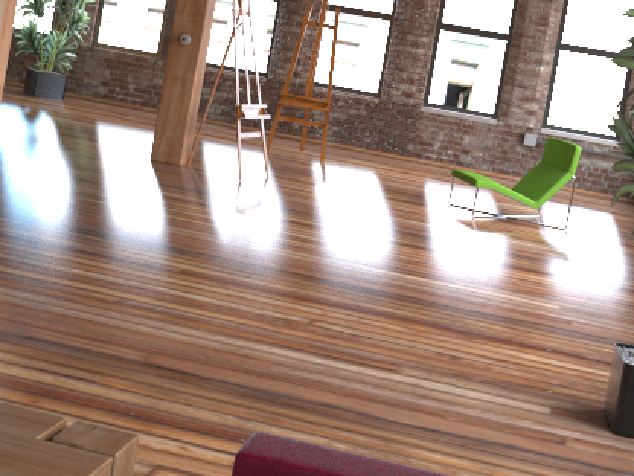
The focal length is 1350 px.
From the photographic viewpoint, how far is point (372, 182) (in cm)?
1364

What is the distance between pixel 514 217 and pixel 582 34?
14.6 ft

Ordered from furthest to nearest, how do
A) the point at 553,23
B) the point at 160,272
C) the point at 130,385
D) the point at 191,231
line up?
the point at 553,23 → the point at 191,231 → the point at 160,272 → the point at 130,385

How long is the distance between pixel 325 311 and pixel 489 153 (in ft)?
31.6

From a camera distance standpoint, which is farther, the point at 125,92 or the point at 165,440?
the point at 125,92

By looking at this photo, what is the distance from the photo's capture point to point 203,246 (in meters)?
8.52

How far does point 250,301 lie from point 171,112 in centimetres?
533

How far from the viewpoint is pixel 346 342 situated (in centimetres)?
666

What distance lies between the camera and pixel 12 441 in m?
2.86

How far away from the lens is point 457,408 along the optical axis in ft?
19.2

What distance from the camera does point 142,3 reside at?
56.8ft

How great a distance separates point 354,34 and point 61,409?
12.4 m

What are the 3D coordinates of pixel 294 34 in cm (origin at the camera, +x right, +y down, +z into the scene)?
(-28, -255, 1681)

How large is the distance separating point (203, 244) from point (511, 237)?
367 cm

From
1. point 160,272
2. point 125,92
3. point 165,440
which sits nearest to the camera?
point 165,440

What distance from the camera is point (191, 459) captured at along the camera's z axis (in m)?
4.62

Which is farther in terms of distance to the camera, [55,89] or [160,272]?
[55,89]

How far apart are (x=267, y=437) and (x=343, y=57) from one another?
14.1m

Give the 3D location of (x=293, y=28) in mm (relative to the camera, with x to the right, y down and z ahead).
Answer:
(-298, -2627, 16793)

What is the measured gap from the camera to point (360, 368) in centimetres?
621

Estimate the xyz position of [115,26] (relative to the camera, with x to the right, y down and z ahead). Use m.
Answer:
(-2.64, -2.74, 17.42)

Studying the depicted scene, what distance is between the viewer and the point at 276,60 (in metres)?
16.9

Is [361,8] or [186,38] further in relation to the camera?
[361,8]
